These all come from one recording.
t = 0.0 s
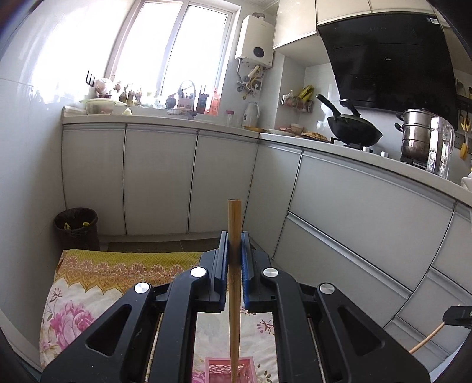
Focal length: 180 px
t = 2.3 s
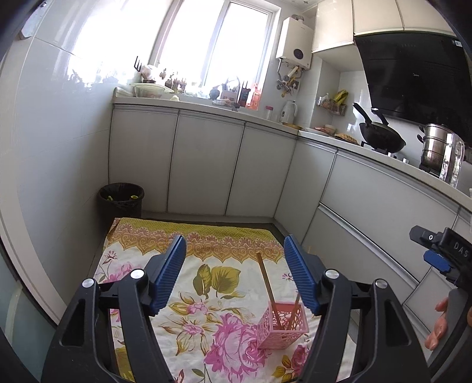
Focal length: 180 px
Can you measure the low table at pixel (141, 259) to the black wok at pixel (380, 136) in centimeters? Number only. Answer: 121.4
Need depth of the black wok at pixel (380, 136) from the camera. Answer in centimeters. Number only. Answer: 73.1
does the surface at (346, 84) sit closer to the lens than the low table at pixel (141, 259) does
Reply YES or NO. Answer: NO
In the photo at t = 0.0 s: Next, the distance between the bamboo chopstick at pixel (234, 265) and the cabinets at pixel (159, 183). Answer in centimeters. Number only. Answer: 95.4
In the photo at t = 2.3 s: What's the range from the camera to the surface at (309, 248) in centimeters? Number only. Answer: 101.1
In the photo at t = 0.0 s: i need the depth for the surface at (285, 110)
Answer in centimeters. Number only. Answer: 140.6
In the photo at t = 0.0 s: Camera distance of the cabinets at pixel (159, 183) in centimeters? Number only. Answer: 95.5
